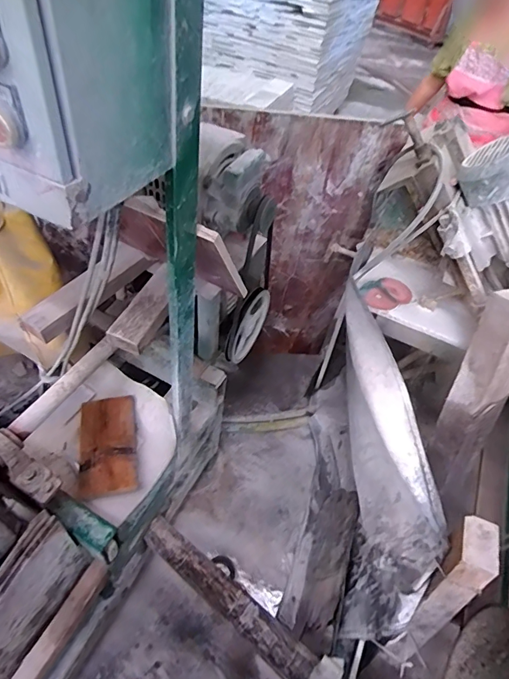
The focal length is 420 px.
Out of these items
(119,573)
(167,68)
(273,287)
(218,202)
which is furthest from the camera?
(273,287)

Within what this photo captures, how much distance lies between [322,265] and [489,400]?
683mm

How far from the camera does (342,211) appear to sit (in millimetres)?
1234

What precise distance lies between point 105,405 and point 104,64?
818mm

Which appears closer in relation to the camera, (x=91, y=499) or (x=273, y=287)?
(x=91, y=499)

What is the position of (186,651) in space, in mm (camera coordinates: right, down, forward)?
(-175, 797, 1107)

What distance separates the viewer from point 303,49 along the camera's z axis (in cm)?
234.7

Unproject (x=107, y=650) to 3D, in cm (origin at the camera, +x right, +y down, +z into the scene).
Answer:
(-37.2, 78.1, 108.5)

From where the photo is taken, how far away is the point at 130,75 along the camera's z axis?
14.81 inches

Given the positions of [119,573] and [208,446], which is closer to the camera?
[119,573]

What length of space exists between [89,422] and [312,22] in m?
2.358

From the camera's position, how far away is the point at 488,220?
2.742 ft

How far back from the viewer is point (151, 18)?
0.368 metres

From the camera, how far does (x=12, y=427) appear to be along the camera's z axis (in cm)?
76.5

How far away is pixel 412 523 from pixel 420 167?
70.0cm

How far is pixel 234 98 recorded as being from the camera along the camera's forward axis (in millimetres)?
1338

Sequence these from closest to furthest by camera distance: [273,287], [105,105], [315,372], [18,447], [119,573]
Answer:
[105,105], [18,447], [119,573], [273,287], [315,372]

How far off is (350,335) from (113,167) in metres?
0.747

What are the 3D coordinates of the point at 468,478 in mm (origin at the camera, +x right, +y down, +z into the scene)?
(513, 333, 1036)

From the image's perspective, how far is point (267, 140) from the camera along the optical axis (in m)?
1.048

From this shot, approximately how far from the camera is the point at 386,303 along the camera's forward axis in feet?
3.424

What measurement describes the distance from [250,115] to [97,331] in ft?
2.241
